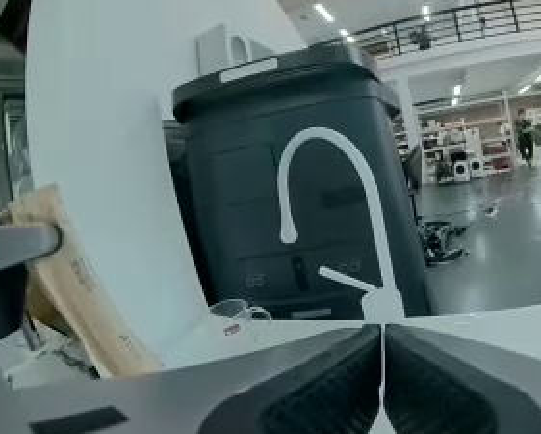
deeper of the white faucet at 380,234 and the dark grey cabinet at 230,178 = the dark grey cabinet
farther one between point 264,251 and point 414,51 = point 414,51
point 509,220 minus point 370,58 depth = 55.8 in
